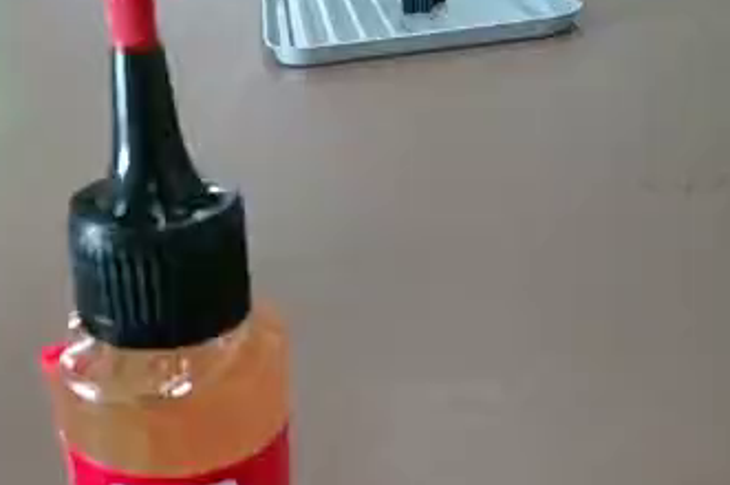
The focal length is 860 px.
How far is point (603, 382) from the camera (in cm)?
23.5
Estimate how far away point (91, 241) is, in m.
0.100
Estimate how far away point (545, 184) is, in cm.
34.8
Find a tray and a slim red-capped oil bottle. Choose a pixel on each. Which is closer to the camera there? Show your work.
Tray: pixel (329, 14), depth ~ 62.3 cm
Slim red-capped oil bottle: pixel (168, 373), depth ~ 10.4 cm
Compare the depths: 10.4 < 62.3
Answer: slim red-capped oil bottle
